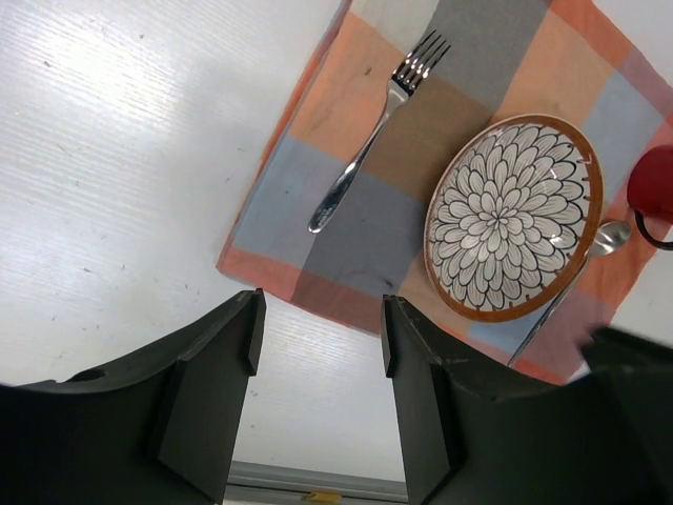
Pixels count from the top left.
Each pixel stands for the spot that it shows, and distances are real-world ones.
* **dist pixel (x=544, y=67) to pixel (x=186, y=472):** 43.5 cm
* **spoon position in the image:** (x=608, y=237)
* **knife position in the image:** Not in frame
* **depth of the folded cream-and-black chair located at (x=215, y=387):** No folded cream-and-black chair visible
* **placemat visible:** Yes
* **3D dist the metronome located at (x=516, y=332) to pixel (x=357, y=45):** Not found
